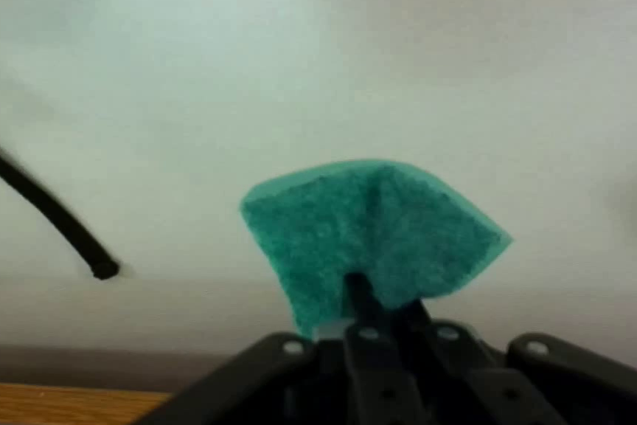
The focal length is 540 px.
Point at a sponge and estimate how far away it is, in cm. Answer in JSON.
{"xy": [365, 217], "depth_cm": 15.4}
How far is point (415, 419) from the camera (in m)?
0.091
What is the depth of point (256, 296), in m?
0.366
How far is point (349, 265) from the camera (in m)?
0.158
